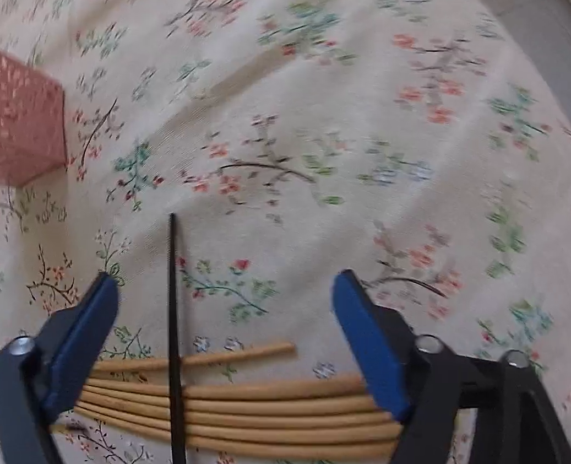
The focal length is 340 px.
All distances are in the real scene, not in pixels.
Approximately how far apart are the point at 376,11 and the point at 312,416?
21.4 cm

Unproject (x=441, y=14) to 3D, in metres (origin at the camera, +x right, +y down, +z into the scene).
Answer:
(0.096, -0.117, 0.149)

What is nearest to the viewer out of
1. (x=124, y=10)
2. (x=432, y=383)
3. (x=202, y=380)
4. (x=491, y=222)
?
(x=432, y=383)

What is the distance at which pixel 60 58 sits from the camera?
195 mm

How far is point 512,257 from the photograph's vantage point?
140 mm

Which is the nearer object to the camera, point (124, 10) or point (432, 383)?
point (432, 383)

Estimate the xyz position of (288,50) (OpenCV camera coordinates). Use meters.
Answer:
(0.005, -0.096, 0.164)

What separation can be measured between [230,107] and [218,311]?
106 mm

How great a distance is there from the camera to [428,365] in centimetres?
7.3

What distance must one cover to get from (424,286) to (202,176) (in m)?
0.123

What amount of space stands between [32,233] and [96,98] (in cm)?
10.8

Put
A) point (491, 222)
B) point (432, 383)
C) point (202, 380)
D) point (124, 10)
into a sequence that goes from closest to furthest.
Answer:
point (432, 383), point (491, 222), point (202, 380), point (124, 10)

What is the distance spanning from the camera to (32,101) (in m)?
0.161

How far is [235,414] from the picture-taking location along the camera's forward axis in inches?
6.25

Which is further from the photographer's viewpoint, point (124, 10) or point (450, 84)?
point (124, 10)

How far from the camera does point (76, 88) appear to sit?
19.2 centimetres

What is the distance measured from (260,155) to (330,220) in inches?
1.83

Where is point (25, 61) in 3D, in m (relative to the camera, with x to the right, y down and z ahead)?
(-0.219, -0.142, 0.199)

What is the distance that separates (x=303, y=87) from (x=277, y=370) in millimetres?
142

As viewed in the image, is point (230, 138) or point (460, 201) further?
point (230, 138)

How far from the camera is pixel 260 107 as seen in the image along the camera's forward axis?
165 millimetres

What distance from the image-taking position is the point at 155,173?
17.4 centimetres

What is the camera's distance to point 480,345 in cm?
14.0
